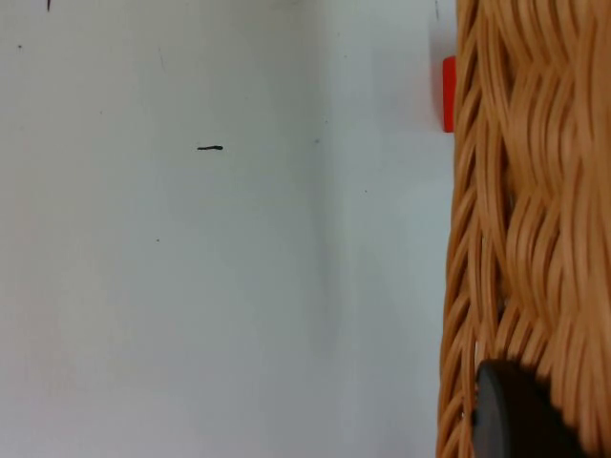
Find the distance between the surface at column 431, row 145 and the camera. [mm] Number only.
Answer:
394
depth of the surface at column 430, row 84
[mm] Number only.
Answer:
390
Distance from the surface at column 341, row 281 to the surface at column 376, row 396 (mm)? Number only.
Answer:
82
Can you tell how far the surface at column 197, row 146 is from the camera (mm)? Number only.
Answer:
311
